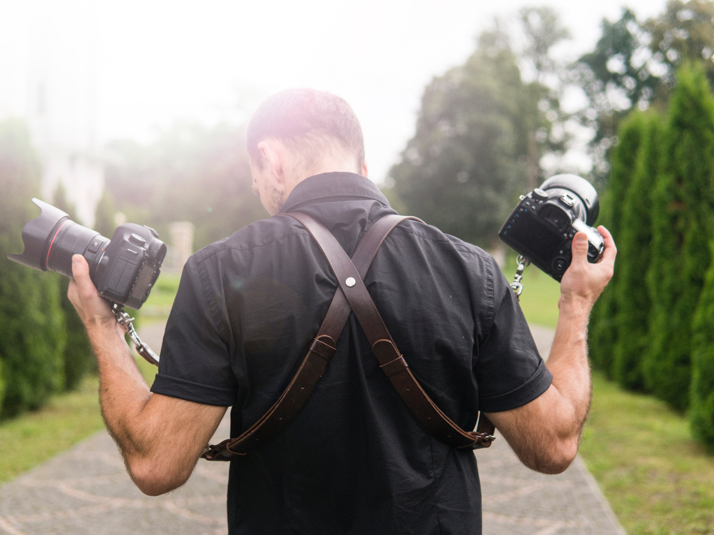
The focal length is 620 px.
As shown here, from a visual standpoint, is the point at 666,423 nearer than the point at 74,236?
No

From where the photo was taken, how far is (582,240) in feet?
4.94

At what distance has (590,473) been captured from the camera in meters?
4.83

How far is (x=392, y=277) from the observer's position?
4.26 ft

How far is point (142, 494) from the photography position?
427cm

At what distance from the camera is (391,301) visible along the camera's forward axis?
128 centimetres

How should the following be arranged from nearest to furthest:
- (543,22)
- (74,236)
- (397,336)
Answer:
(397,336) → (74,236) → (543,22)

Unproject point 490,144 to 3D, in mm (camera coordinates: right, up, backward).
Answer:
(5155, 4759, -23955)

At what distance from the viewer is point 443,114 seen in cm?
2427

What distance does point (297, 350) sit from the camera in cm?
126

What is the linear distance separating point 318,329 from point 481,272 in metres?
0.37

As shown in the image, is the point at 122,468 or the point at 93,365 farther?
the point at 93,365

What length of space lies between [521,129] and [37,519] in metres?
25.4

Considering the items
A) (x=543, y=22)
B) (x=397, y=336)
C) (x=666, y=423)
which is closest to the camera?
(x=397, y=336)

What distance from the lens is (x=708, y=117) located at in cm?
627

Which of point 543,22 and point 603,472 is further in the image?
point 543,22

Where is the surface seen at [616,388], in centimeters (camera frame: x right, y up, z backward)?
(341, -159, -819)

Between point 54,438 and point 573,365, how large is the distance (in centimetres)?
541

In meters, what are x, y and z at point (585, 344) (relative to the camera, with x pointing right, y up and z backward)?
(0.55, -0.19, -1.50)

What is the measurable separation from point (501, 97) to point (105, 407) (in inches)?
976

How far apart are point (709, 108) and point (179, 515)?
239 inches

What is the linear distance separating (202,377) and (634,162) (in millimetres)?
8233

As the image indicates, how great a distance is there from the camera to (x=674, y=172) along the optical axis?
669cm
